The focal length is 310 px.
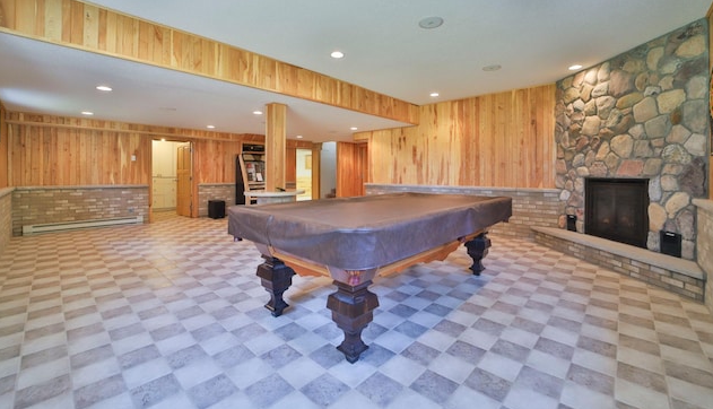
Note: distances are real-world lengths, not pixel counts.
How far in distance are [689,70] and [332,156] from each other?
32.8 ft

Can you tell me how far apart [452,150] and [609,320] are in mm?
4487

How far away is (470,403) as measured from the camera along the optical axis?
156cm

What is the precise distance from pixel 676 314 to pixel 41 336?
194 inches

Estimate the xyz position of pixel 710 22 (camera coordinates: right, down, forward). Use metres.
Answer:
(3.47, -1.79, 3.00)

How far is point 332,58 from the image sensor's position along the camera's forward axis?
156 inches

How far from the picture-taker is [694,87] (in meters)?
3.17

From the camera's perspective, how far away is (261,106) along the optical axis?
202 inches

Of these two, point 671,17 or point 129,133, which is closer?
point 671,17

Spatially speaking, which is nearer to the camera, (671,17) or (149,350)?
(149,350)

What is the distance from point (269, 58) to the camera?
4.04 metres

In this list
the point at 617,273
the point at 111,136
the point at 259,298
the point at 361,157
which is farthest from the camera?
the point at 361,157

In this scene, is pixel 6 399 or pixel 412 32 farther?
pixel 412 32

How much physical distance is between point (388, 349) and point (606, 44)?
428cm

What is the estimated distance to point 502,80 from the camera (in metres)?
4.94

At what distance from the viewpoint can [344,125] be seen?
7.24m

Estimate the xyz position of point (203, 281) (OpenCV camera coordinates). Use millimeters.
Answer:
(-1677, 850, 3376)

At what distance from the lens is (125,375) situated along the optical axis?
5.80 ft

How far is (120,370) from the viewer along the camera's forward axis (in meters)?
1.82

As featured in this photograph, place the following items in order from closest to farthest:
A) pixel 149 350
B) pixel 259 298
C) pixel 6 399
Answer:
pixel 6 399 < pixel 149 350 < pixel 259 298

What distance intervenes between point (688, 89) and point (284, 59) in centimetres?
456

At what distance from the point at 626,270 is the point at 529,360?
105 inches

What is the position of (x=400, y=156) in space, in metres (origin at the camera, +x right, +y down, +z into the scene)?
(1.07, -1.17, 7.43)
